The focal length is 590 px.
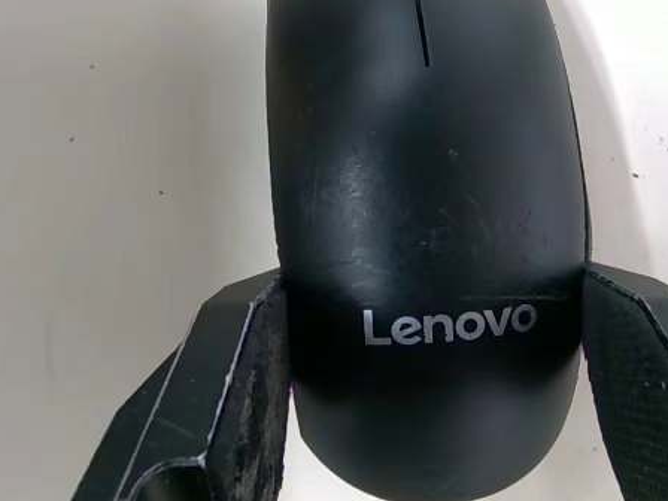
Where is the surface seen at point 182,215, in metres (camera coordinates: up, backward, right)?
(0.008, -0.133, -0.034)

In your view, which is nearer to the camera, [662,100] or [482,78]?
[482,78]

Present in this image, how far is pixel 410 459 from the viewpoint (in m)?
0.088

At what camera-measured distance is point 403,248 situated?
0.282 ft

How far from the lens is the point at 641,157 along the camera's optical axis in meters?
0.124

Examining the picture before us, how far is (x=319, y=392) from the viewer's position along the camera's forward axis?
92 mm

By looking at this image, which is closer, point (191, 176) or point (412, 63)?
point (412, 63)

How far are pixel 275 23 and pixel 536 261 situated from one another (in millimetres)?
66

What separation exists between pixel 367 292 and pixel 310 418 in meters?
0.025

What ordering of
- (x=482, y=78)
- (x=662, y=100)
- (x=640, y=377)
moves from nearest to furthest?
(x=640, y=377), (x=482, y=78), (x=662, y=100)

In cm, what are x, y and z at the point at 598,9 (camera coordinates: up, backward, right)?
(5.6, -12.9, 6.1)

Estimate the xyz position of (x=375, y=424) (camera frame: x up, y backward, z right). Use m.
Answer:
(-0.026, -0.088, 0.006)

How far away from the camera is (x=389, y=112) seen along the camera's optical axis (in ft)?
0.297

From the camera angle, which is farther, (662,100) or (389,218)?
(662,100)

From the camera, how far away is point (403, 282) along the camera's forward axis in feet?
0.279

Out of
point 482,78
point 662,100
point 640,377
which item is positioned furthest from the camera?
point 662,100

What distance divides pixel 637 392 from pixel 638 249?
60 millimetres

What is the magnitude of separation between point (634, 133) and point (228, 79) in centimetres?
9.3

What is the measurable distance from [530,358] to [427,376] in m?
0.016

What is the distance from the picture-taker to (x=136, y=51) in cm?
14.0

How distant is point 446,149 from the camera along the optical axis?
88 millimetres

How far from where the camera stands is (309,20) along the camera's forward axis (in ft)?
0.336
